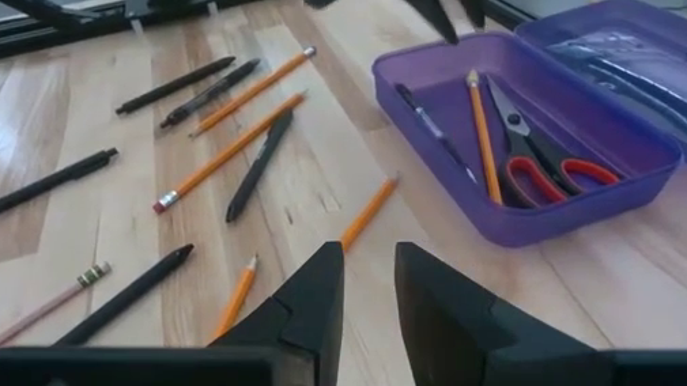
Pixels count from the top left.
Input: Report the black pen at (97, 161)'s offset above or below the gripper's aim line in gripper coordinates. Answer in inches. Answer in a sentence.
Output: Go 2.4 inches down.
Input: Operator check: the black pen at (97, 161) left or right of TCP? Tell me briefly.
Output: Left, I think.
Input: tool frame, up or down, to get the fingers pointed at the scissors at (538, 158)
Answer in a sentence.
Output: You'd move down.
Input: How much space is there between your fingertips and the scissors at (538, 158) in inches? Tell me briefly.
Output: roughly 10.3 inches
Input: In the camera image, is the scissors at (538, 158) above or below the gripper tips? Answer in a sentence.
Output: The scissors at (538, 158) appears above the gripper tips in the camera image.
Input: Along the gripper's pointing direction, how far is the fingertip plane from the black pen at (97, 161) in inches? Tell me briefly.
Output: 10.6 inches along the approach axis.
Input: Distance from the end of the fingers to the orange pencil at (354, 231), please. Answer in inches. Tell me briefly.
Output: Something like 7.4 inches.
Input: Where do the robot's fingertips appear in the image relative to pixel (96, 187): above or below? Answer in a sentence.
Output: In the image, the robot's fingertips are below pixel (96, 187).
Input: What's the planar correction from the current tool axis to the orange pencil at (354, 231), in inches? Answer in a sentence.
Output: Go 0.3 inches right and 3.1 inches down.
